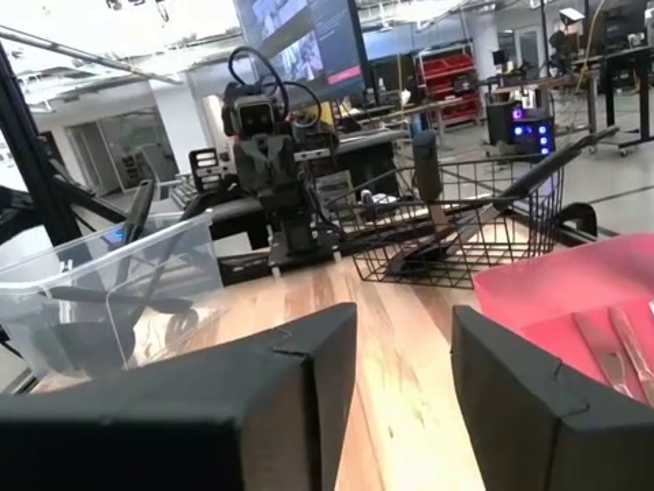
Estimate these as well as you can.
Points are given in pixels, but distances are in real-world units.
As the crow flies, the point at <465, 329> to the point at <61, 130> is 589 centimeters.
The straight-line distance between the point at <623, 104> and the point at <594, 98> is 59 centimeters.
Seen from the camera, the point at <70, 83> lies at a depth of 495 centimeters.
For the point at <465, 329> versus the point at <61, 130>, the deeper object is the point at <61, 130>.
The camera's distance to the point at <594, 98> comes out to 457 centimeters.
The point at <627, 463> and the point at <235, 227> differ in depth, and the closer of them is the point at <627, 463>.
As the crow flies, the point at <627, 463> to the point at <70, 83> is 591 centimeters.
